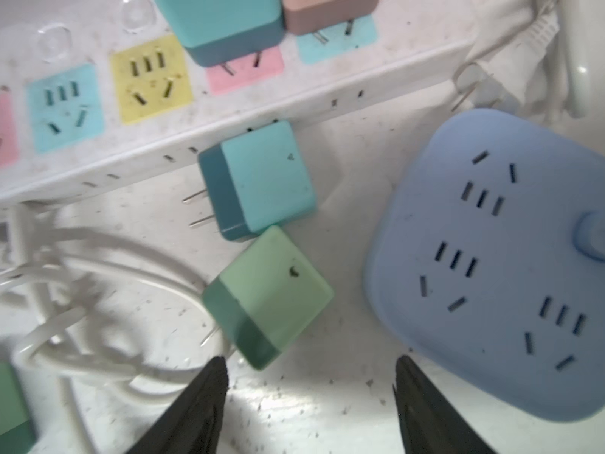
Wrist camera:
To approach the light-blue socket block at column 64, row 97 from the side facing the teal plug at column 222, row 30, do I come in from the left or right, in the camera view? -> Right
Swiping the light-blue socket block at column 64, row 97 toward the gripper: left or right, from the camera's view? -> Right
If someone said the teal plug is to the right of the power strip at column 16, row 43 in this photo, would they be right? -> Yes
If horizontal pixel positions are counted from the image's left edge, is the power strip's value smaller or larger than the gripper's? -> Smaller
